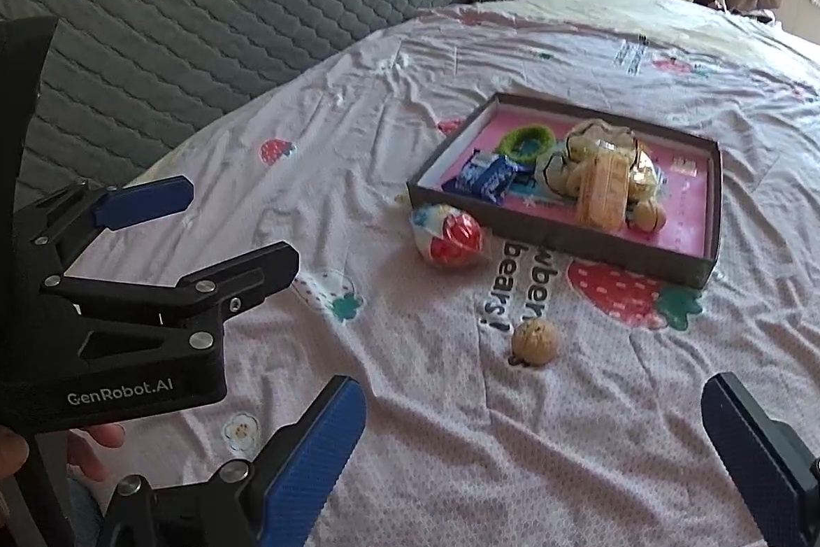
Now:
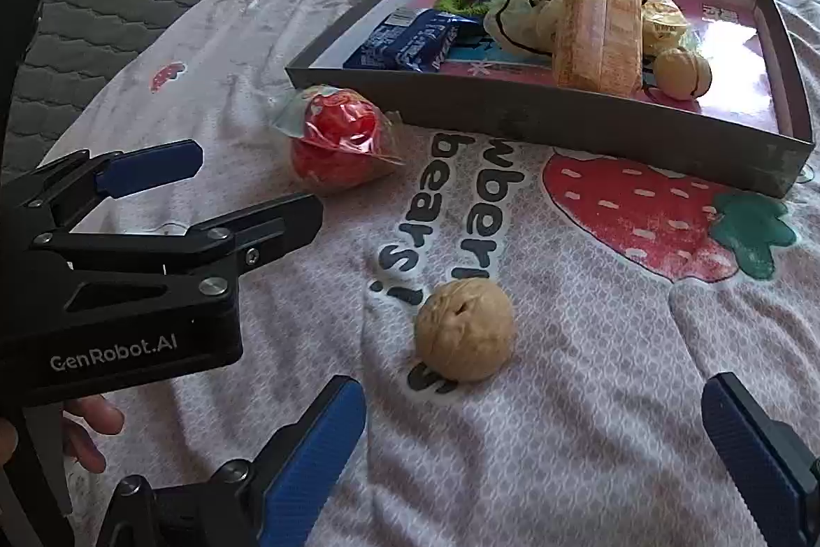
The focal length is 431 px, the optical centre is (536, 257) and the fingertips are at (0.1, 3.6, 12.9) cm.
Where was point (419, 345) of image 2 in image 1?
[515, 345]
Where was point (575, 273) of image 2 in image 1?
[584, 321]
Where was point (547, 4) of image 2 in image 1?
[574, 167]
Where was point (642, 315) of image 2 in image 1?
[616, 341]
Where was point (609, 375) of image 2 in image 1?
[600, 364]
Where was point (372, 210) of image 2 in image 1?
[473, 282]
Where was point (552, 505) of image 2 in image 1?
[575, 413]
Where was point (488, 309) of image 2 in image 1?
[549, 331]
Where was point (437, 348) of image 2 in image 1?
[526, 345]
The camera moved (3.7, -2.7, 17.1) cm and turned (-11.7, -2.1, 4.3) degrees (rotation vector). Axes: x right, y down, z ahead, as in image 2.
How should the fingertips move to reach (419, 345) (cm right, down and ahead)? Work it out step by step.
Match in image 1: (515, 345)
Lens distortion: small
Corrected for the turn = (515, 345) rotated by (11.7, 2.1, -4.3) degrees = (534, 257)
Disparity in x = 534 − 419 = 115 px
Pixels from centre = 534 − 536 = -2 px
Depth = (focal length × move right − pixels from centre × move ahead) / disparity = (431 × 3.7 − (-2) × 17.1) / 115 = (1594.7 − (-34.2)) / 115 = 1628.9 / 115 = 14.2 cm
Right of the camera ≈ -4.0 cm
Down from the camera ≈ 3.0 cm
From the fingertips = (right, down, depth) − fingertips = (-4.0, 3.0, 14.2) − (0.1, 3.6, 12.9) = (-4.1, -0.6, 1.3) cm
Between the fingers? maybe
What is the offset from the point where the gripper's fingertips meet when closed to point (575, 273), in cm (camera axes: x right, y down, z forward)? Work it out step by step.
Match in image 1: (584, 321)
Lens distortion: too large to triangulate
Depth by eye ≈ 16.4 cm
Right of the camera = (x − centre x) × depth / focal length = (575 − 536) × 16.4 / 431 = 1.5 cm
Down from the camera = (y − centre y) × depth / focal length = (273 − 257) × 16.4 / 431 = 0.6 cm
From the fingertips = (right, down, depth) − fingertips = (1.5, 0.6, 16.4) − (0.1, 3.6, 12.9) = (1.4, -3.0, 3.5) cm
Between the fingers? no
